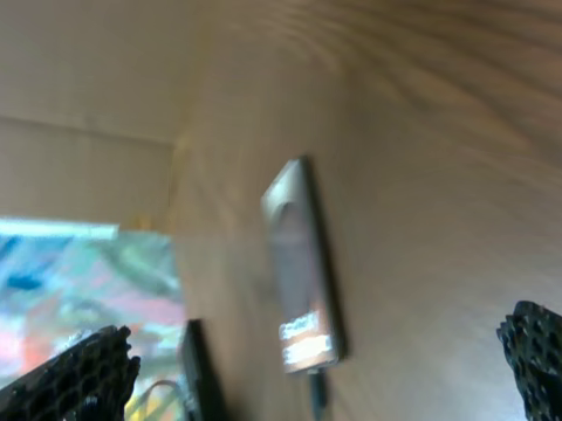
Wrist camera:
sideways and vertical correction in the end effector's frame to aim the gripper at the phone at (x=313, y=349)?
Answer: 0.2 in right / 5.0 in down.
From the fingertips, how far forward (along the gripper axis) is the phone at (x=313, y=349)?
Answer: Roughly 5.0 in.
